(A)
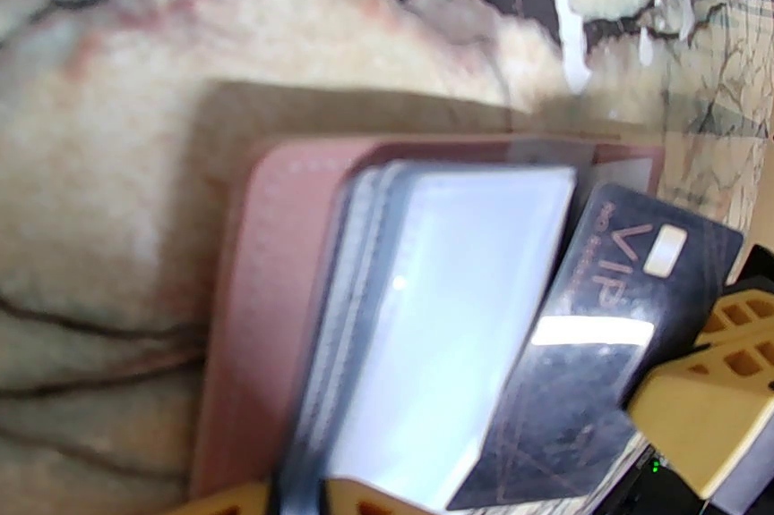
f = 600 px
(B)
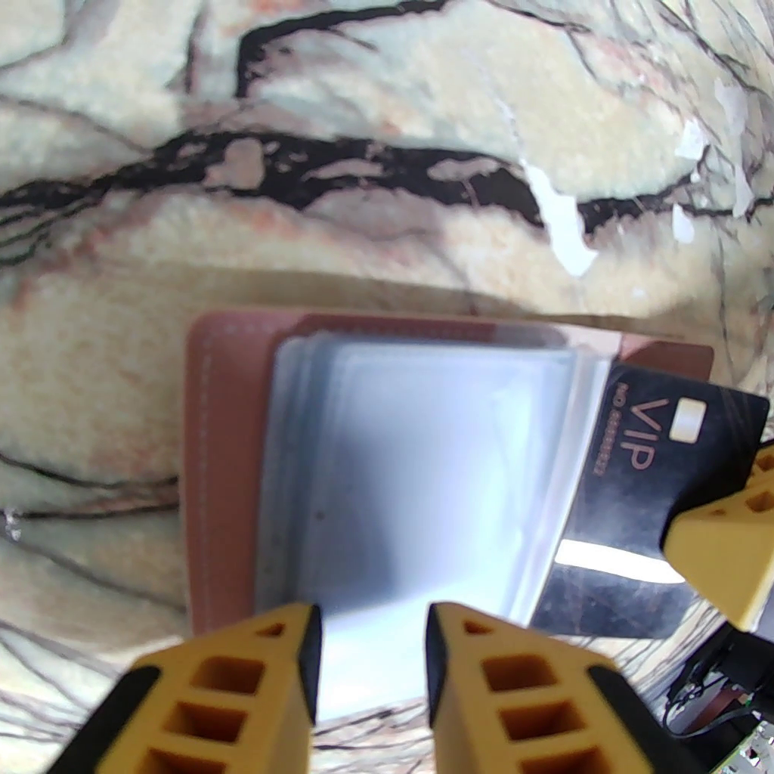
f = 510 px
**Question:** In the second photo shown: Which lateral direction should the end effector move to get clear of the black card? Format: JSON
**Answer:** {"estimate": "left"}

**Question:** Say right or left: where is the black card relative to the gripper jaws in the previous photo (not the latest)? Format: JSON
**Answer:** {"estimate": "right"}

